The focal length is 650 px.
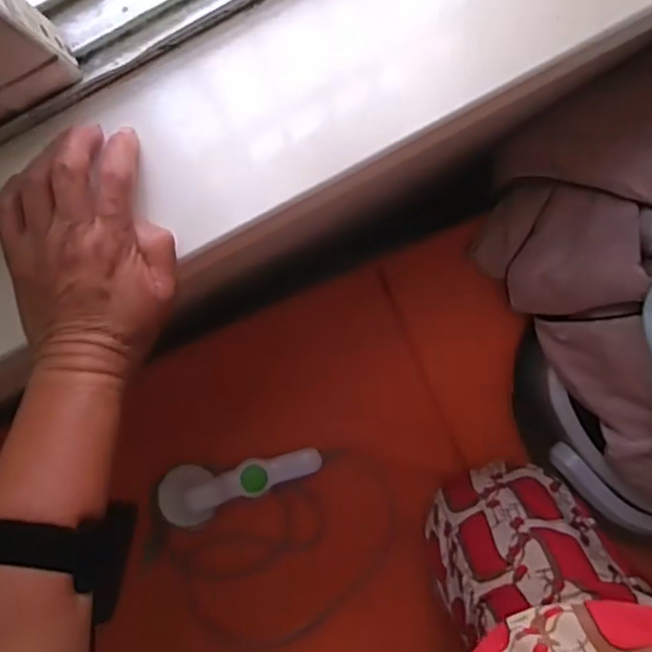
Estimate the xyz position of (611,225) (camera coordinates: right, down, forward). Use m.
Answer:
(0.288, -0.102, 0.652)

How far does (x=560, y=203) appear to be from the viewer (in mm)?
698

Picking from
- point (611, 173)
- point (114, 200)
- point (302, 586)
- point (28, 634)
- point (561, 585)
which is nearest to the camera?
point (28, 634)

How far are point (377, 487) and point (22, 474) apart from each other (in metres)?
0.53

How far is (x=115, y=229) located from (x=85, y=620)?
0.21m

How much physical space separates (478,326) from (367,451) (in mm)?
206

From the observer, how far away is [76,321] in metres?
0.37

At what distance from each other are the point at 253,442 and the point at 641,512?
50.3cm

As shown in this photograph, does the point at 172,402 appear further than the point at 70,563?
Yes

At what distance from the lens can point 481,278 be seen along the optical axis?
0.74m

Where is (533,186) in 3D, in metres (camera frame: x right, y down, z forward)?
(0.233, -0.156, 0.723)

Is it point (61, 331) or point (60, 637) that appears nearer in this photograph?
point (60, 637)

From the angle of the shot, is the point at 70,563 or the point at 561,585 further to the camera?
the point at 561,585

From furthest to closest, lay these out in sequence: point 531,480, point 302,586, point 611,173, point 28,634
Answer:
point 302,586
point 531,480
point 611,173
point 28,634

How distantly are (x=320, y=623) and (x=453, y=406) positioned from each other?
33.8 cm

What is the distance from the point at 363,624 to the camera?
0.83 metres

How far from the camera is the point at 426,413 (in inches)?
30.78

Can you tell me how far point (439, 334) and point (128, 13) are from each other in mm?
495

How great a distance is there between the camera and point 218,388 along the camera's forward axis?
0.81m

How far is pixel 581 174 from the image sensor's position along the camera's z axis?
0.69 meters

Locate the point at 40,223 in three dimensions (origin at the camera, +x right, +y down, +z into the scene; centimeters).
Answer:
(-15.9, -5.7, 36.5)

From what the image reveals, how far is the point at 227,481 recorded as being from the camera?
2.495 ft

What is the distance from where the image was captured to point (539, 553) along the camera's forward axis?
617mm
